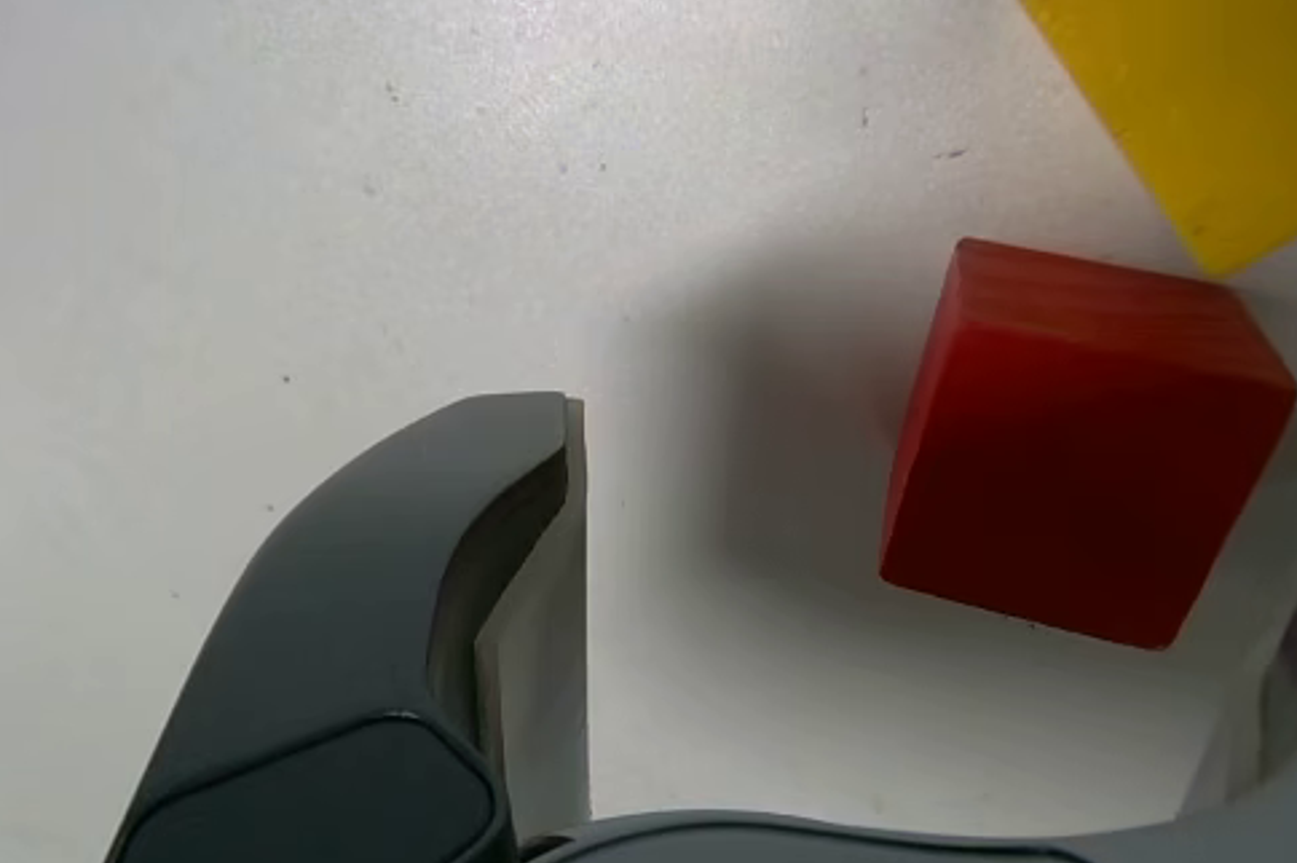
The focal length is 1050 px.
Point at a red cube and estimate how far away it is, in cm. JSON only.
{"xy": [1086, 443], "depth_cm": 13.0}
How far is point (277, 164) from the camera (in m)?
0.190
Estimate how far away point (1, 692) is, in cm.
30.8
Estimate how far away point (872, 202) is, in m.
0.160
